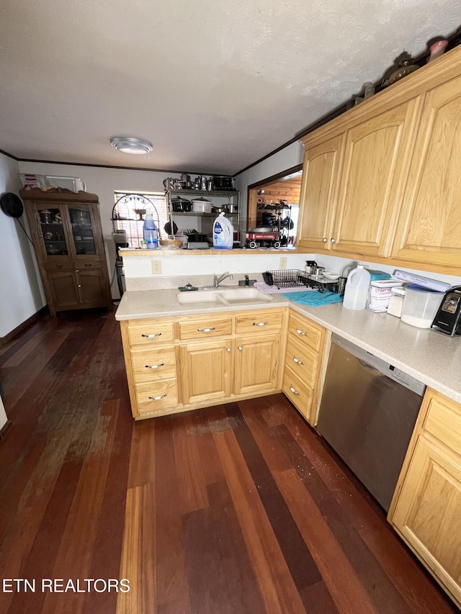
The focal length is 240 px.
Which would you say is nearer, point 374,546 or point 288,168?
point 374,546

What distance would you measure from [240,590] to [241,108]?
2.94 meters

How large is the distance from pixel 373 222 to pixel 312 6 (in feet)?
3.39

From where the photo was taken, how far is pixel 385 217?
1.39m

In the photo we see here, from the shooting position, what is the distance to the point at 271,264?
2348 millimetres

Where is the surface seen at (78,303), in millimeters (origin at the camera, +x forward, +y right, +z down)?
(4004, -2548, -60)

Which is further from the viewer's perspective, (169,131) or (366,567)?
(169,131)

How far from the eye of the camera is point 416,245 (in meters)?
1.25

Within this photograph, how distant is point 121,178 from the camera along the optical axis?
156 inches

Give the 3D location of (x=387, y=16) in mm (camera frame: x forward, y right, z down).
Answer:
(1089, 713, -1324)

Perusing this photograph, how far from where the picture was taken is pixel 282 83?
62.4 inches

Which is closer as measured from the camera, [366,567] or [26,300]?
[366,567]

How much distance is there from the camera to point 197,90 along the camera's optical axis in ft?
5.54

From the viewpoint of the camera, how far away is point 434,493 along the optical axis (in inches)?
37.4

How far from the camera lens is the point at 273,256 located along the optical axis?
7.67 ft

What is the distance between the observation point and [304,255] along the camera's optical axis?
8.00ft

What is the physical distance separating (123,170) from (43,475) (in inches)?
164

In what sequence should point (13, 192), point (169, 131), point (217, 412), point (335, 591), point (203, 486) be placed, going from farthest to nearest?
1. point (13, 192)
2. point (169, 131)
3. point (217, 412)
4. point (203, 486)
5. point (335, 591)

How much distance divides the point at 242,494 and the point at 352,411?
0.77 m

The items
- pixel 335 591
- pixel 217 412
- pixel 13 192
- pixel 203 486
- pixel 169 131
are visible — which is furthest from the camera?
pixel 13 192

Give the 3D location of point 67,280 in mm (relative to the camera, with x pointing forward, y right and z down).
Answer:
(3881, -2645, -432)

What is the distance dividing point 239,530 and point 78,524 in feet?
2.63

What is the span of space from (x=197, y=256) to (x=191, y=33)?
1311 millimetres
